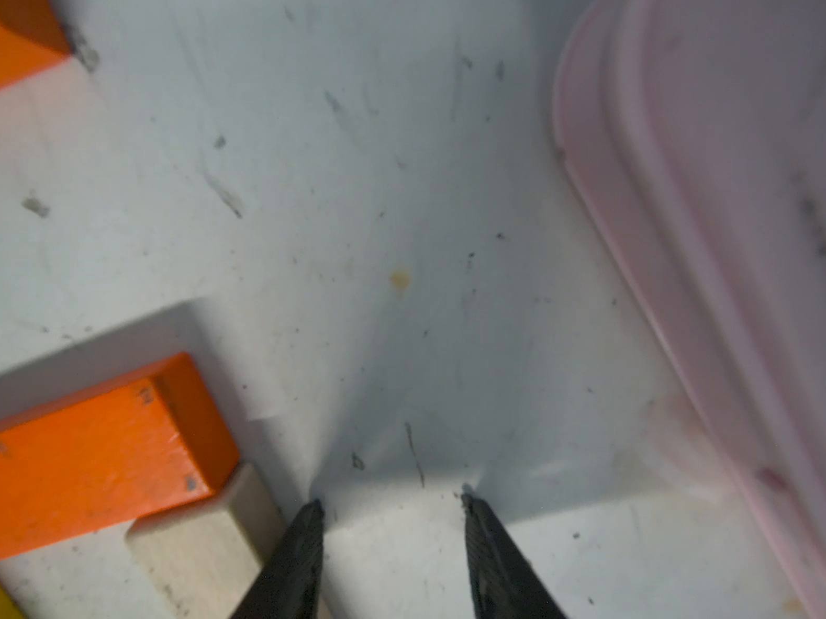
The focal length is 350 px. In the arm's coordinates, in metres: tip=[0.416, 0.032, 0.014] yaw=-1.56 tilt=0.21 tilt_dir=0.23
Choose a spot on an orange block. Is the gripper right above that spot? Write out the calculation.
Orange block: at (119, 452)
Spot straight below the gripper: (385, 517)
Gap right in the image: about -0.057 m
Gap up in the image: about 0.027 m
Image right, in the arm's axes = (cos(yaw), sin(yaw)) = (cos(-1.56), sin(-1.56)) = (0.011, -1.000)
Image up, in the arm's axes = (-sin(yaw), cos(yaw)) = (1.000, 0.011)
Move = gap right * image right + gap up * image up = -0.057 * (0.011, -1.000) + 0.027 * (1.000, 0.011) = (0.026, 0.057) m
Target = tip + move = (0.416, 0.032) + (0.026, 0.057) = (0.442, 0.089) m
Length of the move = sqrt(0.026^2 + 0.057^2) = 0.063 m
Lined up (within 0.02 m)? 0.063 >= 0.02, so no
